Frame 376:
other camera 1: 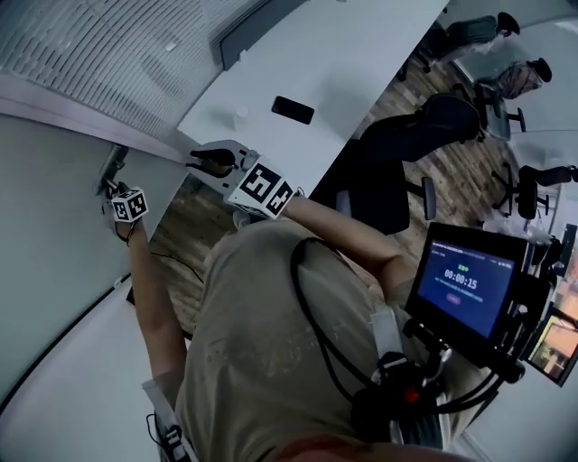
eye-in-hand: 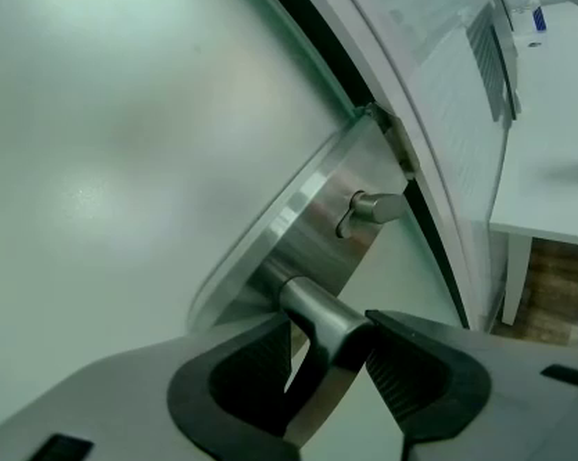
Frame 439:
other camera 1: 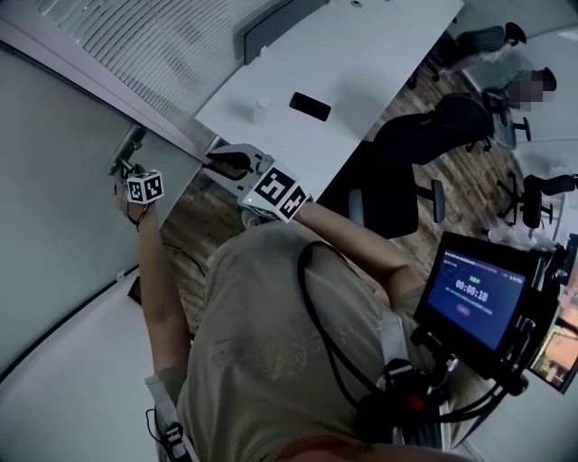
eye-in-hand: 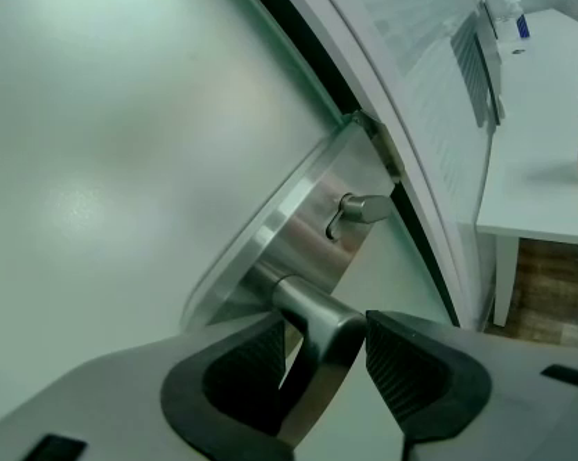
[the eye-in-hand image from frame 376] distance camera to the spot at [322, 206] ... 12.3 centimetres.
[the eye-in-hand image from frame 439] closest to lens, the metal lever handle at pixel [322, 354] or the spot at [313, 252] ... The metal lever handle at pixel [322, 354].
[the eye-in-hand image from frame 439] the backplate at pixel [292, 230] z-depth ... 10.9 centimetres.
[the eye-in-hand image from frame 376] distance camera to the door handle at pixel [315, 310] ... 10.8 centimetres.
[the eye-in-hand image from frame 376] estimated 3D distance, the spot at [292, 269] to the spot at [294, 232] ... 2.2 centimetres.
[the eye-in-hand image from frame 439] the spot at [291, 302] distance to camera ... 10.4 centimetres.
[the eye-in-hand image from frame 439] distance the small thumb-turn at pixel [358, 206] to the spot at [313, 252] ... 3.5 centimetres.
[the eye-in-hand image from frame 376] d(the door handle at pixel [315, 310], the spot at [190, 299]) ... 7.5 centimetres.
